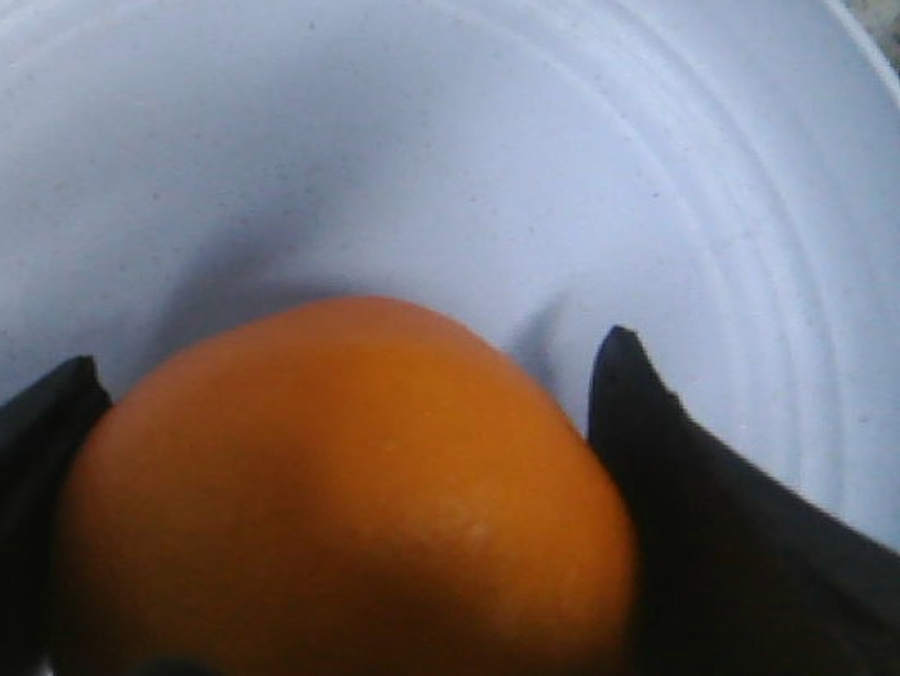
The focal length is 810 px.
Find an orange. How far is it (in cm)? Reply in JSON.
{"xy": [341, 494], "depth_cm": 8.0}
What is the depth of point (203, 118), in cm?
15.3
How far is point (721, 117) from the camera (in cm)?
15.8
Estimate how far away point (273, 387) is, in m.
0.089
